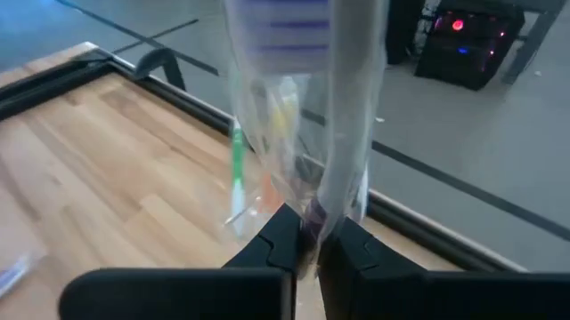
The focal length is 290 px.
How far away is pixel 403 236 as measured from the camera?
1.052 feet

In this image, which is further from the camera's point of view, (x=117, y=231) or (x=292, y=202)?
(x=117, y=231)

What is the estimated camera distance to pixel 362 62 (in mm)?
66

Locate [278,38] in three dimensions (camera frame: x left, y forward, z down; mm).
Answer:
(1, 75, -32)

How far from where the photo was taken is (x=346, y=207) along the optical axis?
0.081m

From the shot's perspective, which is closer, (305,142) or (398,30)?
(305,142)

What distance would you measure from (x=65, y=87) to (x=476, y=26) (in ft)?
7.231

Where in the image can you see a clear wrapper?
(343, 106)

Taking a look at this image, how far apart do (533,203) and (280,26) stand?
1782mm

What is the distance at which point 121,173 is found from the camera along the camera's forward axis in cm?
39.1

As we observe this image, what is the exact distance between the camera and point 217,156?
413 millimetres

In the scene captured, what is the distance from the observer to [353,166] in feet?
0.251

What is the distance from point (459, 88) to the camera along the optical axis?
203.8cm

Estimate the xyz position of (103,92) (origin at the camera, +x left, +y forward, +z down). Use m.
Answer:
(0.330, 0.528, -0.128)

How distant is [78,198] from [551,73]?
2985 millimetres

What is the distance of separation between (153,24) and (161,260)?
319.5cm

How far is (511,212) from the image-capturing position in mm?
1343

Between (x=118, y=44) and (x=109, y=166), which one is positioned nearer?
(x=109, y=166)
